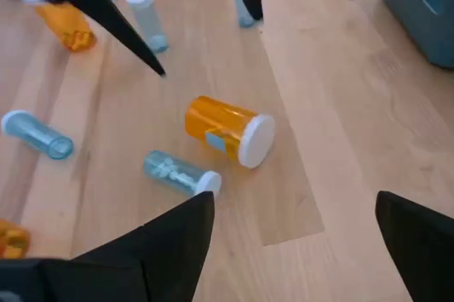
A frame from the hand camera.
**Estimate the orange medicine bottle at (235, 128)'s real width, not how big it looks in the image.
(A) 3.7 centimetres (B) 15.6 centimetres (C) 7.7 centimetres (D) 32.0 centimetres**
(A)

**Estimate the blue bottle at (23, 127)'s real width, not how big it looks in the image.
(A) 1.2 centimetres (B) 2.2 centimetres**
(B)

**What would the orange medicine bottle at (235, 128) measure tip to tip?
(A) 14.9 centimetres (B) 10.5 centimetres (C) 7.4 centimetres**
(C)

